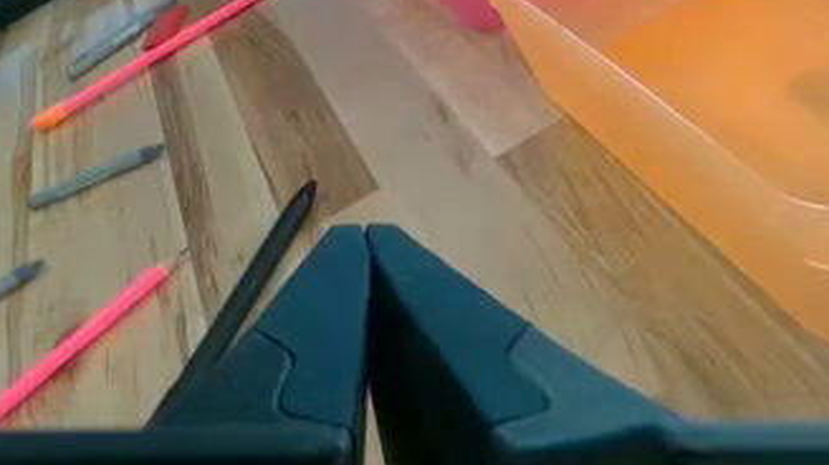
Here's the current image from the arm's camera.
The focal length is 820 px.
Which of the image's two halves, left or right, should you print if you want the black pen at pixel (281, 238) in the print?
left
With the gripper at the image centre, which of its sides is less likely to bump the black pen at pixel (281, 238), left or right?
right
